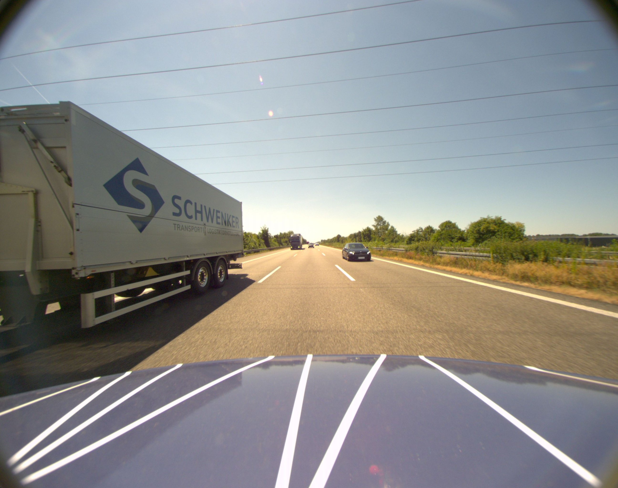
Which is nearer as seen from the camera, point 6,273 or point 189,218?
point 6,273

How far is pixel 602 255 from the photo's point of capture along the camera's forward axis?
6.18 m

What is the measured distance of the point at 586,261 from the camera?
20.5ft

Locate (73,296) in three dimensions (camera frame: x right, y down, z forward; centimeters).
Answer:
(-381, 80, 350)

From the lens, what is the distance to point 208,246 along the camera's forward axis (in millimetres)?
6868

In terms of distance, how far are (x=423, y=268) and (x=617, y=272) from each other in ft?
22.3

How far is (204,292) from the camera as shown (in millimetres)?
6653

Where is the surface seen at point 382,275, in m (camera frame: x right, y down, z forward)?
(3.48, 1.39, 10.43)

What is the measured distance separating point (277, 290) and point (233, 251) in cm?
282

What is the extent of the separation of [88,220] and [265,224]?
204ft

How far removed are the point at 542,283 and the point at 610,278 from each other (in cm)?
149

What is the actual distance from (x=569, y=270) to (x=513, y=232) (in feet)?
116

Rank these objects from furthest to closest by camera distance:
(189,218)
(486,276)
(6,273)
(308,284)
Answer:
(486,276) > (308,284) > (189,218) > (6,273)

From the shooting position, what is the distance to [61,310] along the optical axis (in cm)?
365

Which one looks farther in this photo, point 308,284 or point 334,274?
point 334,274

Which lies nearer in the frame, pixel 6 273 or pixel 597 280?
pixel 6 273

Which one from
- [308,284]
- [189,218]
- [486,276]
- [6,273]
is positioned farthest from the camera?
[486,276]

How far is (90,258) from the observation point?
3.18 meters

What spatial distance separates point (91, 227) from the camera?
3.19m

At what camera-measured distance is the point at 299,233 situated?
5587 cm

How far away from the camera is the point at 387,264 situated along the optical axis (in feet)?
48.7

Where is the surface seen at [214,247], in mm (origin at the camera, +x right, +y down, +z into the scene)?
(-3211, 52, 7316)

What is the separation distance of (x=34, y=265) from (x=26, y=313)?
111 cm
